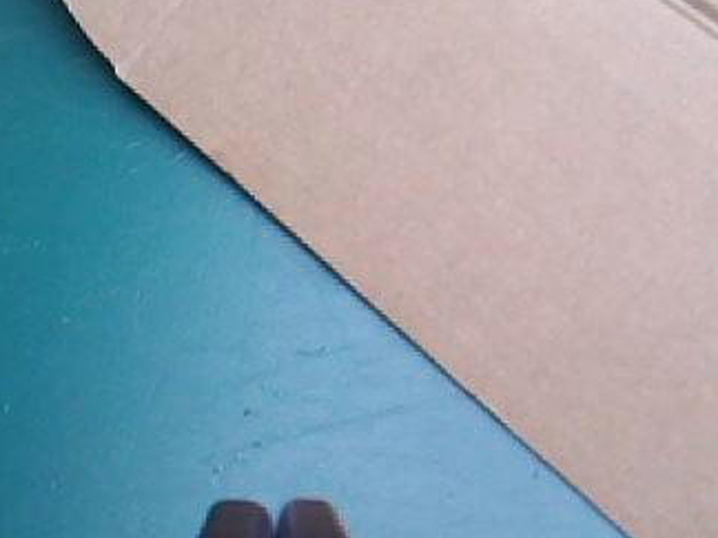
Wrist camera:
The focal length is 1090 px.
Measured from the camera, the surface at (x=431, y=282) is 27 cm away.
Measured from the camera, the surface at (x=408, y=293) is 27 cm away.
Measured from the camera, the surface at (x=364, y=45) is 29 cm away.
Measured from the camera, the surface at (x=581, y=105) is 28 cm away.
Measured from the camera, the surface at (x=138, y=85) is 28 cm away.
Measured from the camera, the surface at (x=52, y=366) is 26 cm away.
